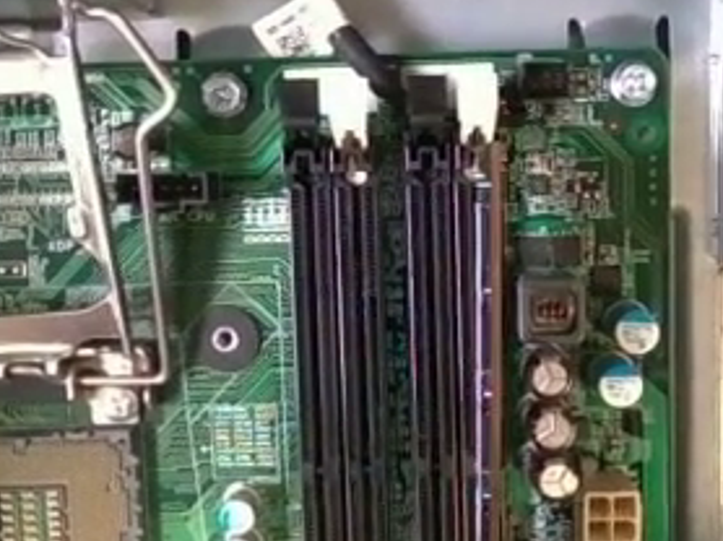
The camera sees pixel column 321, row 425 at a depth of 7.2 inches.
The ram at pixel column 490, row 362 sits 6.6 inches from the camera.
From the lens, pixel column 68, row 446 is about 7.4 inches away.
The range from the camera to pixel column 700, row 92 is 7.3 inches.
In camera coordinates, pixel column 487, row 401 has a depth of 6.7 inches.
Pixel column 40, row 355 appears at a camera distance of 7.2 inches.
Taking depth into account, pixel column 700, row 92 and the ram at pixel column 490, row 362 are 2.6 inches apart.
